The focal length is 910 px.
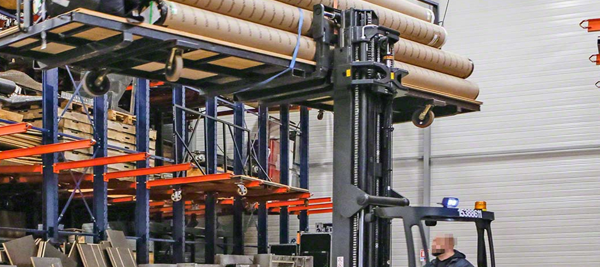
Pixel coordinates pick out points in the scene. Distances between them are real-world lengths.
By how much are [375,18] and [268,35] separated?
4.18ft

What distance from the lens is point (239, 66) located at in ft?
27.5

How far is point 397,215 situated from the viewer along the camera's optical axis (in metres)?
8.20

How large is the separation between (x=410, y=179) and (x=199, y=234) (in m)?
5.34

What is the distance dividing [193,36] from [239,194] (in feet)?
32.4

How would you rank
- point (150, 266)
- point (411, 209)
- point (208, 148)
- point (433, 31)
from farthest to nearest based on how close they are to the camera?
point (208, 148) > point (150, 266) > point (433, 31) > point (411, 209)

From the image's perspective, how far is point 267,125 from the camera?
781 inches

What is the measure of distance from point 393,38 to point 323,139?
1443cm

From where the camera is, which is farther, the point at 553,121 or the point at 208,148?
the point at 553,121

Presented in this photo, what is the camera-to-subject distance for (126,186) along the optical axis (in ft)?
52.3

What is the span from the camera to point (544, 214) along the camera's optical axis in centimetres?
2055

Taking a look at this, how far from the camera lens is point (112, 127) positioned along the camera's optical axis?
572 inches

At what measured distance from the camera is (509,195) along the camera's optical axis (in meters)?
21.0

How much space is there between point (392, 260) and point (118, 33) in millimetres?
15390

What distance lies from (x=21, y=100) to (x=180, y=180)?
348cm

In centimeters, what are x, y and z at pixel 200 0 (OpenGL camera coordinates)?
(-84, 112, -777)

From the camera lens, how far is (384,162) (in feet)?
30.0

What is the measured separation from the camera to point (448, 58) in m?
10.2

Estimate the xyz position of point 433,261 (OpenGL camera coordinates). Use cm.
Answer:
(128, -123, -882)

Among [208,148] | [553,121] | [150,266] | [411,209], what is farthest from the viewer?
[553,121]

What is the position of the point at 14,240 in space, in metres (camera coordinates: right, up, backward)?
(-3.61, -1.35, -11.39)

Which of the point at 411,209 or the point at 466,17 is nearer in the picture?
the point at 411,209

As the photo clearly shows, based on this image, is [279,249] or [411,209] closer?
[411,209]
